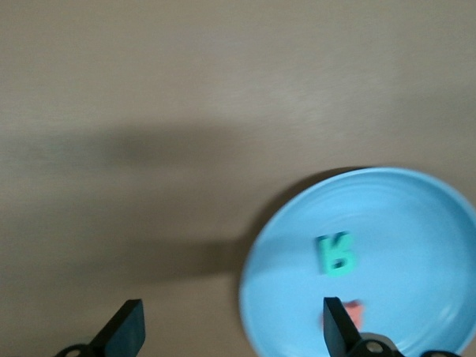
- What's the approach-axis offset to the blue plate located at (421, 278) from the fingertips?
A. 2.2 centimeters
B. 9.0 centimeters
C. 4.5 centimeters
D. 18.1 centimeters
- B.
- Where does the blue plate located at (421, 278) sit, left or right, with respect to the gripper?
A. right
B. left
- A.
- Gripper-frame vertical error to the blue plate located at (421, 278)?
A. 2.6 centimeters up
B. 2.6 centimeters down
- B.
